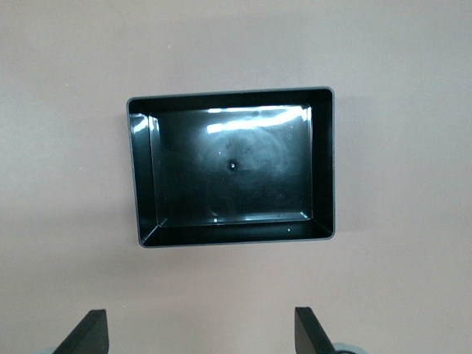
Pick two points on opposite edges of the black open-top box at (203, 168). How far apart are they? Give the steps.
Real size ~ 32.5 cm
Edge pixels: (133, 172), (332, 162)
Apparent size = sqrt((332 - 133)**2 + (172 - 162)**2) = 199 px
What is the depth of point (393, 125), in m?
0.585
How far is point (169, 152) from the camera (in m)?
0.602
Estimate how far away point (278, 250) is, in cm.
62.6
